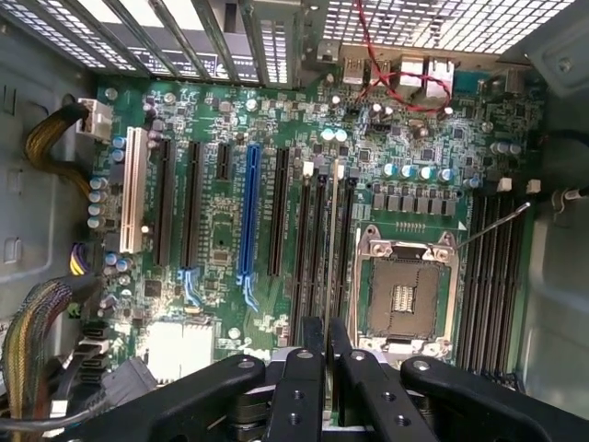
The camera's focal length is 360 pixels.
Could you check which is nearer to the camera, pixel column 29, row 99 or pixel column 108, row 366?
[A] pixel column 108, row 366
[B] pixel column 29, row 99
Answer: B
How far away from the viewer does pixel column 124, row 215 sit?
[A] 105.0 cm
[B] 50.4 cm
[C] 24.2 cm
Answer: C
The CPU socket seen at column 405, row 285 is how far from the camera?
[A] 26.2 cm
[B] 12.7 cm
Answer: A
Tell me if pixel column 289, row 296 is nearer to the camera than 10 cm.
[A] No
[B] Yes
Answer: A
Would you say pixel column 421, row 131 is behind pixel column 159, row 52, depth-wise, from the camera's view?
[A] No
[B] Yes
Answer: B
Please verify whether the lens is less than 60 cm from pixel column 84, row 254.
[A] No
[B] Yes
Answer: B
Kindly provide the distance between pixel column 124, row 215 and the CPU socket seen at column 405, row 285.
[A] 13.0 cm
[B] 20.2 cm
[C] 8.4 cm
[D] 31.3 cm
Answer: B
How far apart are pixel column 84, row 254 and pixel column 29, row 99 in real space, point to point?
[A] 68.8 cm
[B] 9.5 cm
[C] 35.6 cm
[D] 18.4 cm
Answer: B
